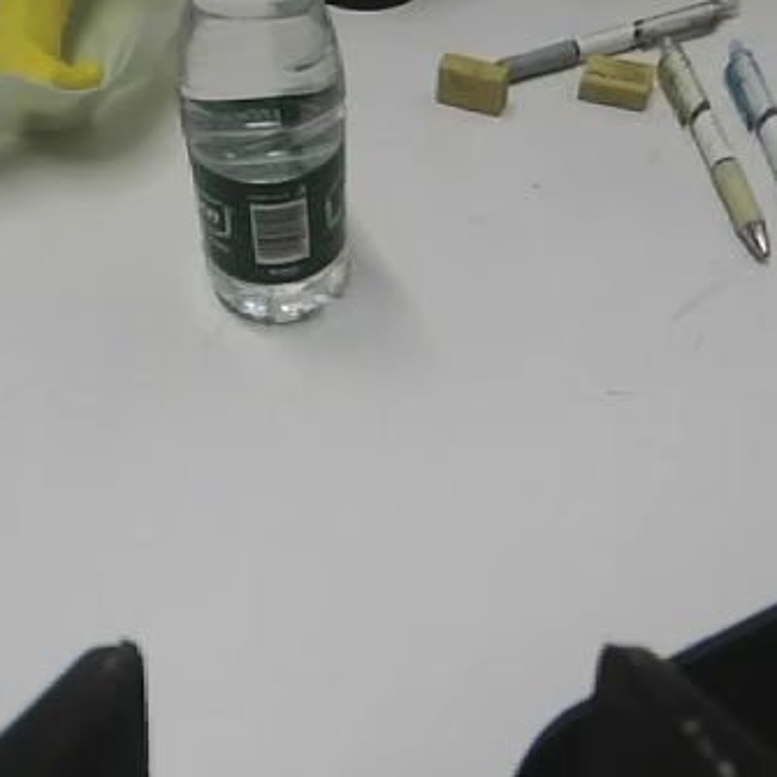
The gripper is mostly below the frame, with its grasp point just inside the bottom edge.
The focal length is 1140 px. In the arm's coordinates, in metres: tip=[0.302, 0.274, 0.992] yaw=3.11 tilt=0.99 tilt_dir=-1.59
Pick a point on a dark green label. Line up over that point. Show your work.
Dark green label: at (265, 219)
Going straight down, the gripper lands: below the image
Gap right in the image ≈ -0.034 m
Gap up in the image ≈ 0.255 m
Image right, in the arm's axes = (cos(yaw), sin(yaw)) = (cos(3.11), sin(3.11)) = (-1.000, 0.032)
Image up, in the arm's axes = (-sin(yaw), cos(yaw)) = (-0.032, -1.000)
Move = gap right · image right + gap up · image up = -0.034 · (-1.000, 0.032) + 0.255 · (-0.032, -1.000) = (0.026, -0.256) m
New position = tip + move = (0.302, 0.274) + (0.026, -0.256) = (0.328, 0.018) m
Distance to move = √(0.026² + (-0.256)²) = 0.257 m
Lined up already (within 0.02 m)? 0.257 ≥ 0.02, so no
